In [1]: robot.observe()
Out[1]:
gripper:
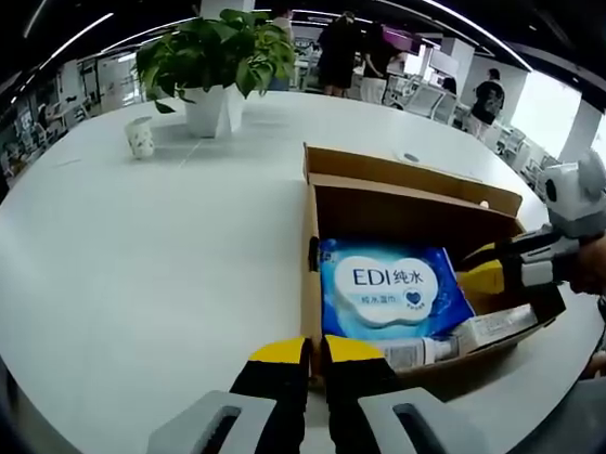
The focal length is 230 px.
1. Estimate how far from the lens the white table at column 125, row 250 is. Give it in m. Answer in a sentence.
The range from the camera to the white table at column 125, row 250 is 0.234m.
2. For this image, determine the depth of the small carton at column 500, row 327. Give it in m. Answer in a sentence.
The image puts the small carton at column 500, row 327 at a depth of 0.129m.
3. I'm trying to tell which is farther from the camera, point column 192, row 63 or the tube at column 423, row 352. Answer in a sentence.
Between point column 192, row 63 and the tube at column 423, row 352, the one lying at greater depth is point column 192, row 63.
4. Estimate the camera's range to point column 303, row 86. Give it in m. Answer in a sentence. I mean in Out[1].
Point column 303, row 86 is at a depth of 2.762m.
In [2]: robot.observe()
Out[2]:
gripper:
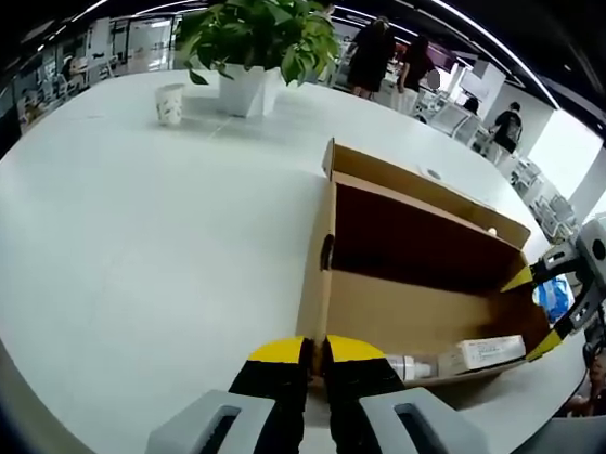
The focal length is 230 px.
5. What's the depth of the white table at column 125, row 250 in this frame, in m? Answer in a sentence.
The distance between the lens and the white table at column 125, row 250 is 0.200m.
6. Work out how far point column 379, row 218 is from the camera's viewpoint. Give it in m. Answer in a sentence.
In this image, the depth of point column 379, row 218 is roughly 0.200m.
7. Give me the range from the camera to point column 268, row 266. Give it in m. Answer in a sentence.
The depth at point column 268, row 266 is 0.230m.
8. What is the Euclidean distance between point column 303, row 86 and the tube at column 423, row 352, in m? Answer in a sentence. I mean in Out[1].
A string stretched from point column 303, row 86 to the tube at column 423, row 352 would measure 3.343m.
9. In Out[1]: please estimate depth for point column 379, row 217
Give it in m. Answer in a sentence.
Seen from the camera, point column 379, row 217 lies at a depth of 0.221m.
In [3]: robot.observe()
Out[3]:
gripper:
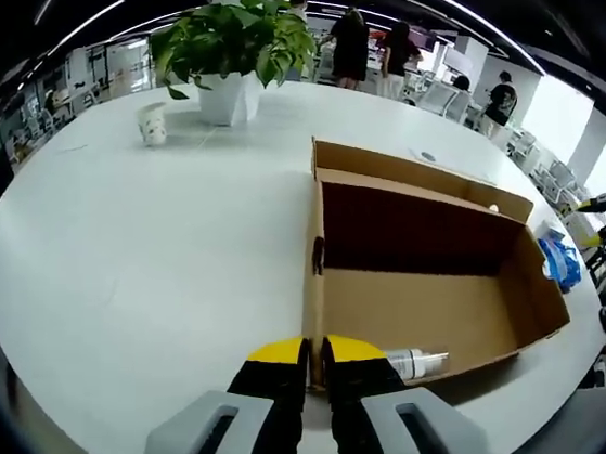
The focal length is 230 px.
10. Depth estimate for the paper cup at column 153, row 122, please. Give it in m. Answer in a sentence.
The paper cup at column 153, row 122 sits 0.358m from the camera.
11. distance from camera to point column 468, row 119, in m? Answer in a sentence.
Point column 468, row 119 lies at roughly 2.790m from the camera.
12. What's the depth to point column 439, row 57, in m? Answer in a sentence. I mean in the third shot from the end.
The range from the camera to point column 439, row 57 is 2.375m.
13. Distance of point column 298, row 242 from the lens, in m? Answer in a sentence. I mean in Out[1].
The range from the camera to point column 298, row 242 is 0.269m.
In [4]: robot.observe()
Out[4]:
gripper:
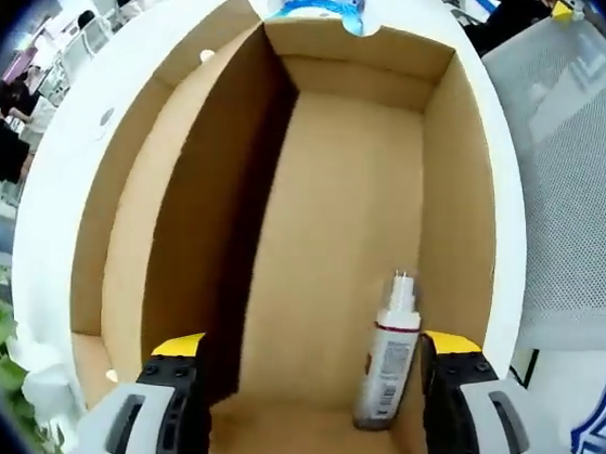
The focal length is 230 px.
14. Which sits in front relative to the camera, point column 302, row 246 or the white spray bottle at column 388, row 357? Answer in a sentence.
Of point column 302, row 246 and the white spray bottle at column 388, row 357, nearest the camera position is the white spray bottle at column 388, row 357.
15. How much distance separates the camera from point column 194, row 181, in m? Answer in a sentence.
The distance between the lens and point column 194, row 181 is 0.114m.
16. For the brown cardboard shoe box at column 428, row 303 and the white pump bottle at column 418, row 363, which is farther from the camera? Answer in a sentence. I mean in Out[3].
When the brown cardboard shoe box at column 428, row 303 and the white pump bottle at column 418, row 363 are compared by camera distance, the farther is the brown cardboard shoe box.
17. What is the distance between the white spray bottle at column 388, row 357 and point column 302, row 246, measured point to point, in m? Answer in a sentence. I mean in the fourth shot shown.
In the real scene, the white spray bottle at column 388, row 357 and point column 302, row 246 are separated by 0.102m, point to point.
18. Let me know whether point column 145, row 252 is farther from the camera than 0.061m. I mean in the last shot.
Yes
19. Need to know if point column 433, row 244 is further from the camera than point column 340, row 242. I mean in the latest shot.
No
